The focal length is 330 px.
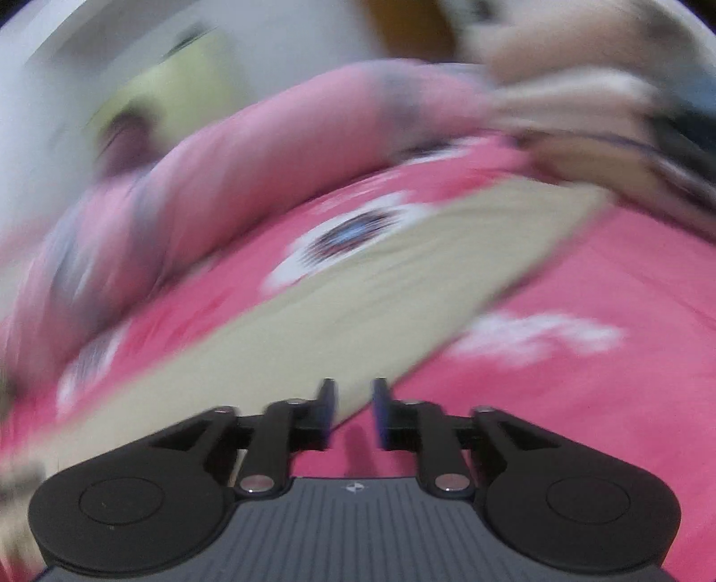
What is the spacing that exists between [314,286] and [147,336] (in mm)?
368

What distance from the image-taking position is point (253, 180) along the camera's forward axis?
0.598 m

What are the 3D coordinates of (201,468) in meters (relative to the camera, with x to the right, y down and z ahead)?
(-0.032, 0.033, 0.058)

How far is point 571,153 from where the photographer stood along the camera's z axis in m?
0.299

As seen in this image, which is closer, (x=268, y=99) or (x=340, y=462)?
(x=340, y=462)

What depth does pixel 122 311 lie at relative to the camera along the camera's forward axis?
0.636 m

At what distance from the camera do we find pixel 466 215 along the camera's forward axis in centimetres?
32.3

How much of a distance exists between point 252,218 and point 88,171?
5.956 ft

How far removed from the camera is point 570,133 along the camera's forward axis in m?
0.268

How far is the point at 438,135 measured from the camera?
0.703 m

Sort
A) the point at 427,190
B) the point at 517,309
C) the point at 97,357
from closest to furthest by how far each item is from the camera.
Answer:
1. the point at 517,309
2. the point at 427,190
3. the point at 97,357

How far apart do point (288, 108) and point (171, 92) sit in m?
1.739

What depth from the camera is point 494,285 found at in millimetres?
214

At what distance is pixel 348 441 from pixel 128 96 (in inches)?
96.48

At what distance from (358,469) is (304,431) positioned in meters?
0.065

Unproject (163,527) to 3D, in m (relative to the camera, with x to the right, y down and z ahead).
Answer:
(-0.032, 0.036, 0.039)

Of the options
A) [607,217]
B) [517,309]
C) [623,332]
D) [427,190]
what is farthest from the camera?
[427,190]

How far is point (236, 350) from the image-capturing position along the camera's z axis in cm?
28.3

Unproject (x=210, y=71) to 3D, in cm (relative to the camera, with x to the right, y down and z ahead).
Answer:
(-90.3, -147.6, 154.7)

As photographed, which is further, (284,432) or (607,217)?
(607,217)

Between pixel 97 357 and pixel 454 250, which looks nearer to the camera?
pixel 454 250

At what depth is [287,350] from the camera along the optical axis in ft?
0.828

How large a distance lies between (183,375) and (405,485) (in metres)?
0.290
